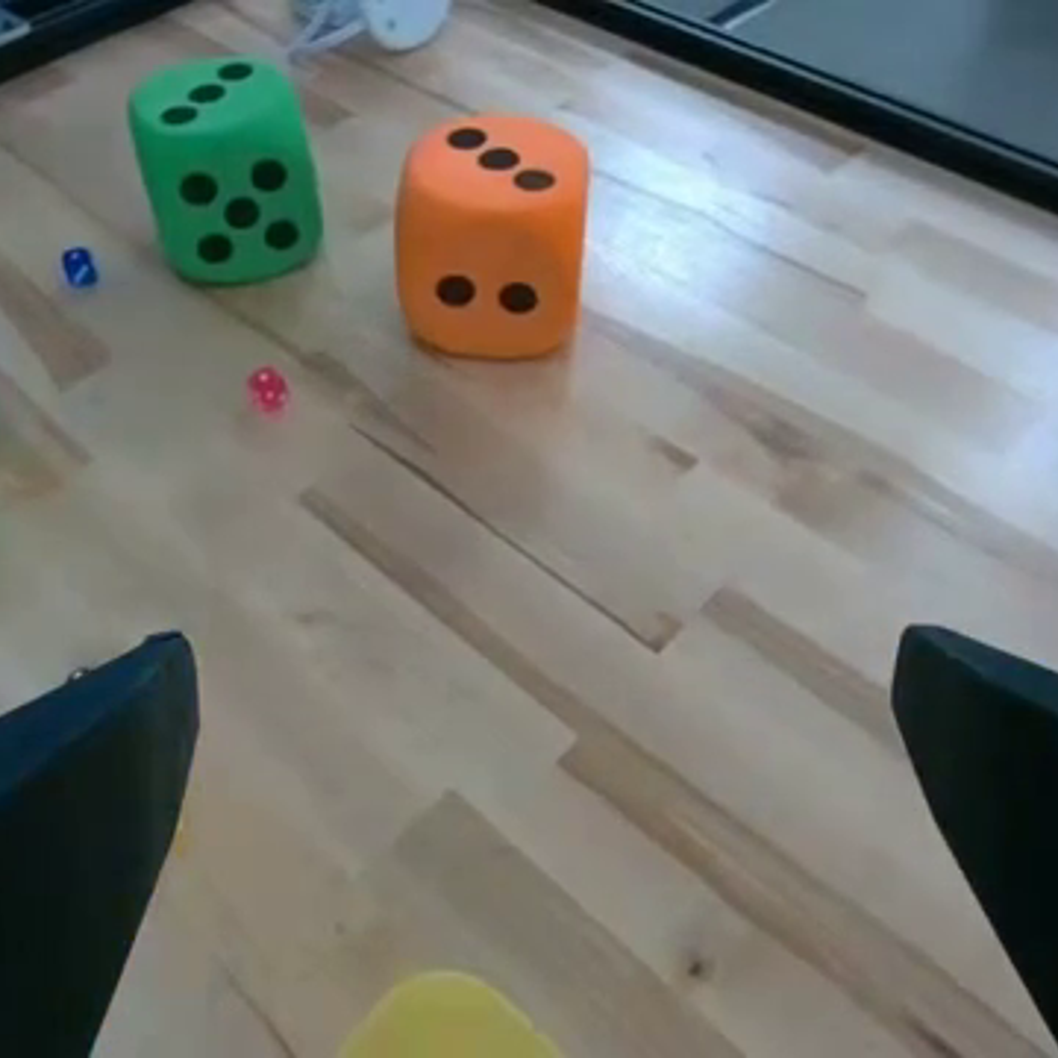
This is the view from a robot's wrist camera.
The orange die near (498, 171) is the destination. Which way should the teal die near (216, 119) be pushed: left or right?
Right
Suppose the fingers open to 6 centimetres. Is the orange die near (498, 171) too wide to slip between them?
Yes
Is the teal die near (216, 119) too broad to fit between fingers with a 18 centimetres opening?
No
